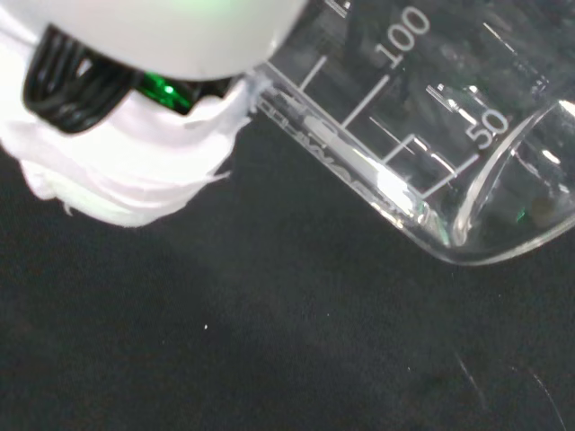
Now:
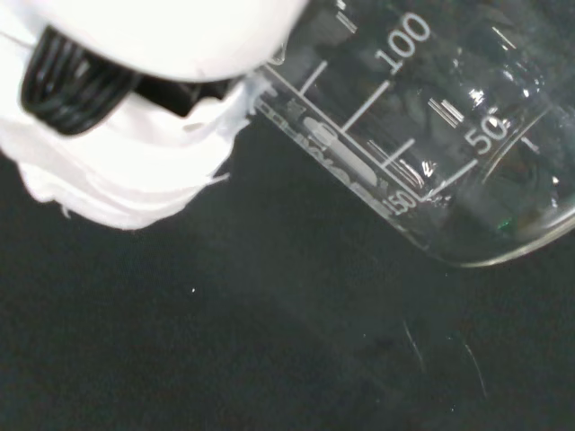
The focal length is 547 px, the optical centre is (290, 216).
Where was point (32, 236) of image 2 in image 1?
[32, 280]
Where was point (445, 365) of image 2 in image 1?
[511, 400]
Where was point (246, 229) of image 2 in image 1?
[261, 258]
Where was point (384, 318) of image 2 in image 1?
[429, 348]
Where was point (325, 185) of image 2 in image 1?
[346, 206]
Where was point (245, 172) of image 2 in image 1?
[256, 199]
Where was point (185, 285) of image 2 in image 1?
[196, 321]
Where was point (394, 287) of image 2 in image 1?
[438, 313]
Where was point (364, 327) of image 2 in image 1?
[407, 360]
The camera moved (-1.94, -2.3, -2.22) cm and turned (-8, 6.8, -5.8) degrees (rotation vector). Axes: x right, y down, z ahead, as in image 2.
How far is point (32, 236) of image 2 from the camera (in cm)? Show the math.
Same point in image 1: (32, 280)
Lens distortion: small
With the camera's turn undone = (32, 280) rotated by (8, -6.8, 5.8) degrees = (-53, 174)
Parallax in x = -53 − 32 = -85 px
Pixels from centre = -53 − 290 = -343 px
Depth = (focal length × move right − pixels from centre × move ahead) ÷ parallax = (547 × (-1.94) − (-343) × (-2.22)) ÷ (-85) = (-1061.18 − 761.46) ÷ (-85) = -1822.64 ÷ (-85) = 21.4 cm
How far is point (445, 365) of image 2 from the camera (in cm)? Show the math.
Same point in image 1: (511, 400)
Lens distortion: small
With the camera's turn undone = (511, 400) rotated by (8, -6.8, 5.8) degrees = (418, 330)
Parallax in y = 330 − 365 = -35 px
Pixels from centre = 330 − 216 = 114 px
Depth = (focal length × move down − pixels from centre × move ahead) ÷ parallax = (547 × (-2.3) − 114 × (-2.22)) ÷ (-35) = (-1258.1 − (-253.08)) ÷ (-35) = -1005.02 ÷ (-35) = 28.7 cm
